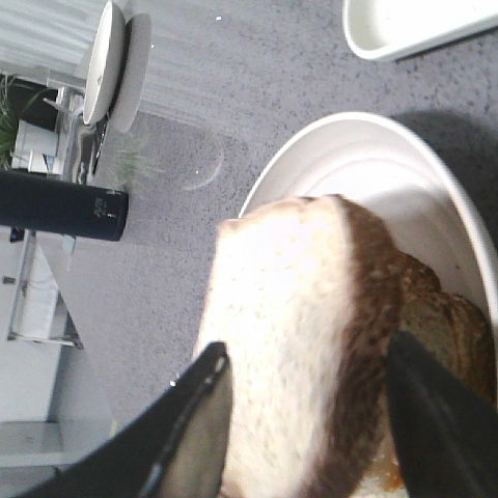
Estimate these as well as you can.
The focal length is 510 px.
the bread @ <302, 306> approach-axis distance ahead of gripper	0.04 meters
